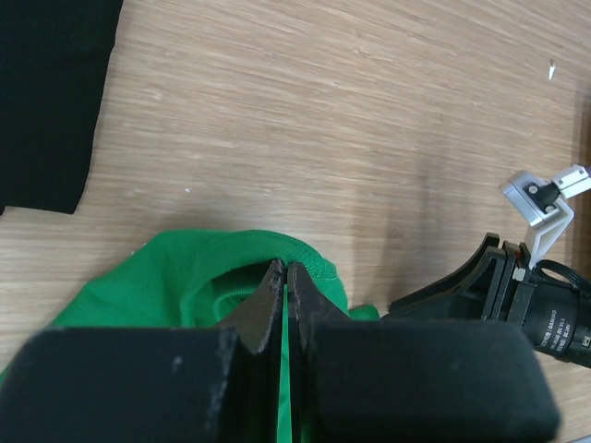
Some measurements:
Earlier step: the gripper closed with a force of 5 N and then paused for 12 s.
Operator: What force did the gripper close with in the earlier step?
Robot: 5 N
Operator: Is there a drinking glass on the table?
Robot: No, there is no drinking glass in view.
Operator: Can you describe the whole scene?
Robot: A rumpled green cloth lies on a light wood-grain surface, partly hidden by the dark gripper fingers in the foreground. A black piece of flat material is at the upper left. On the right is another black robotic gripper with a white bracket on it.
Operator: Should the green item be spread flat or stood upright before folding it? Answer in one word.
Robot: Flat
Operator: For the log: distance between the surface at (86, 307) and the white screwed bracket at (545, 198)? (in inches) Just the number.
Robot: 12.9
